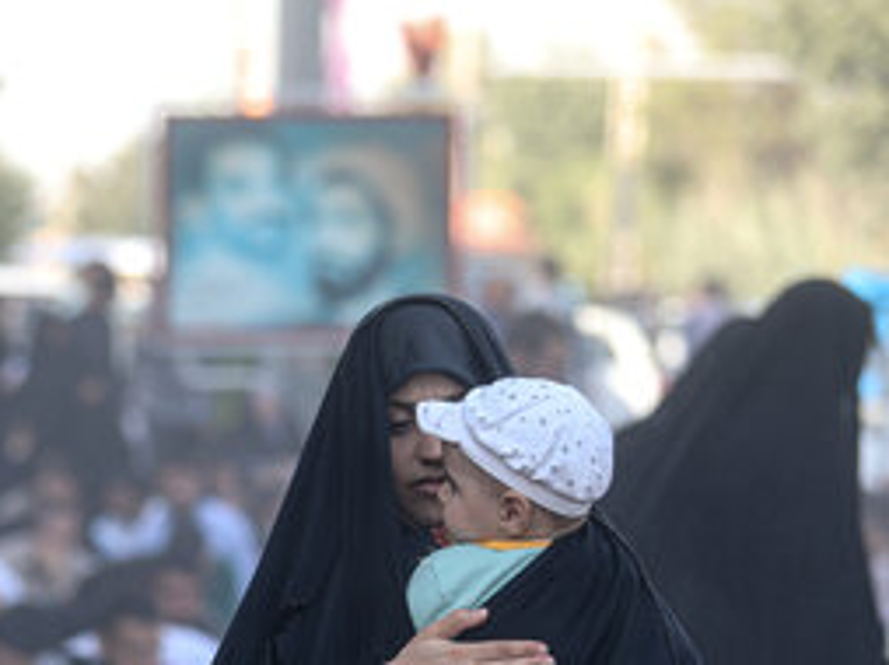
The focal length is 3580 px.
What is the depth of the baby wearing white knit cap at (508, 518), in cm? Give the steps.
Edge pixels: (483, 385), (483, 607)
True size ≈ 24.3 cm
Apparent size = 607 - 385 = 222 px
Distance from the camera = focal length · true size / apparent size = 3580 · 24.3 / 222 = 391.9 cm
